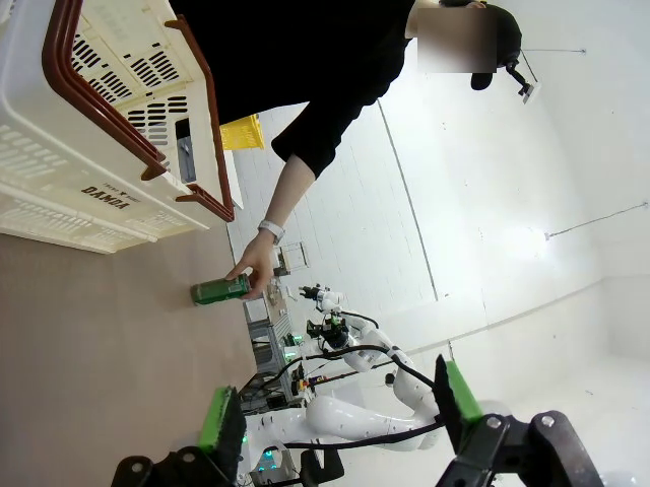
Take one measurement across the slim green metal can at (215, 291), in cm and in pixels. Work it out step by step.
Real size ≈ 13.2 cm
Edges: (192, 296), (249, 284)
Apparent size = √((249 - 192)² + (296 - 284)²) = 58 px
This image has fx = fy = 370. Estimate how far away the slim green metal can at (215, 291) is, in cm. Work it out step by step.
Depth = focal length × real size / apparent size = 370 × 13.2 / 58 = 84.2 cm
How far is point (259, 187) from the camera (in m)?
4.495
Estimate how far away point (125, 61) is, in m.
0.411
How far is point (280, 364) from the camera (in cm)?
251.6
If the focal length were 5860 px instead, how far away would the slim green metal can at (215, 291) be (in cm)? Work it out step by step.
Depth = focal length × real size / apparent size = 5860 × 13.2 / 58 = 1333.7 cm
